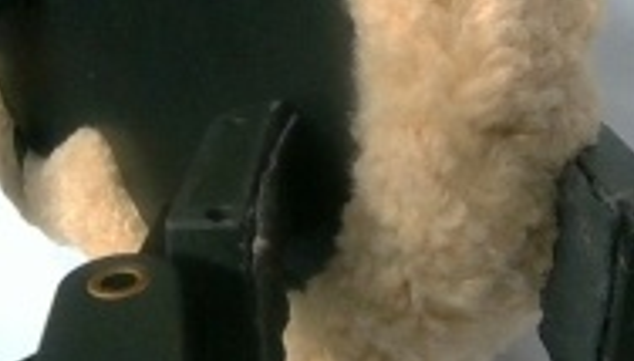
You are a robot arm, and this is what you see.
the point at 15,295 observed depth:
22.8 centimetres
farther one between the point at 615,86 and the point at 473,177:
The point at 615,86
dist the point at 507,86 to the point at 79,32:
12.5 centimetres
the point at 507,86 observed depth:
8.0 centimetres
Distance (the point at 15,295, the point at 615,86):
18.1 centimetres
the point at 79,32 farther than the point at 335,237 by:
7.7 centimetres
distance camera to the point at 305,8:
9.4 centimetres
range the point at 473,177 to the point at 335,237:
2.2 centimetres
